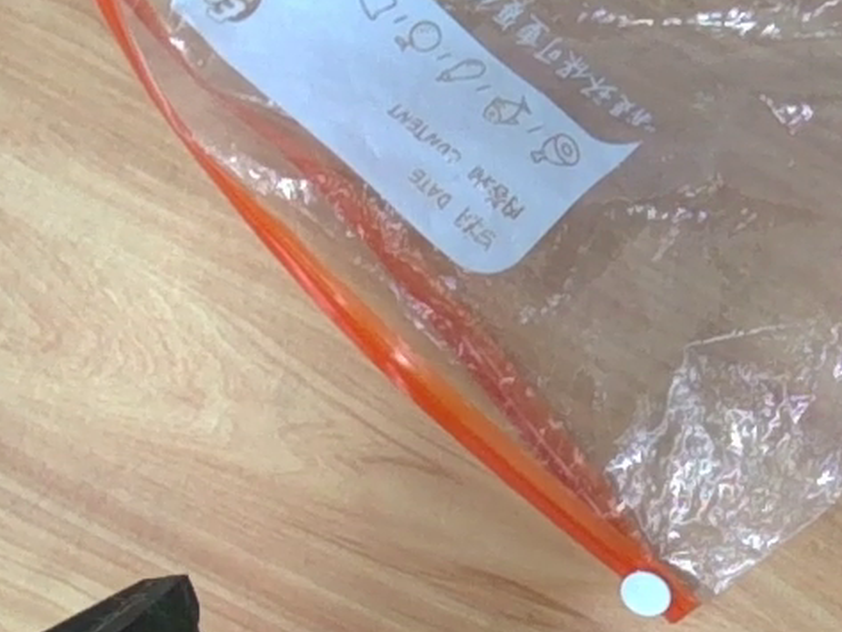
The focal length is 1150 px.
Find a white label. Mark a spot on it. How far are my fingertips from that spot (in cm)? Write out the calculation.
Where the fingertips would meet: pixel (521, 604), depth ≈ 14.9 cm
White label: pixel (315, 18), depth ≈ 30.5 cm
Forward = object depth − fingertip depth = 30.5 − 14.9 = 15.6 cm
Right of the fingertips ≈ -5.6 cm
Down from the fingertips ≈ -13.8 cm
Straight-line distance = √(forward² + right² + down²) = √(15.6² + (-5.6)² + (-13.8)²) = 21.6 cm
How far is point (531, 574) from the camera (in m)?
0.365
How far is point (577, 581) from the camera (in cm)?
36.5
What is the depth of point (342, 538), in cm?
36.7
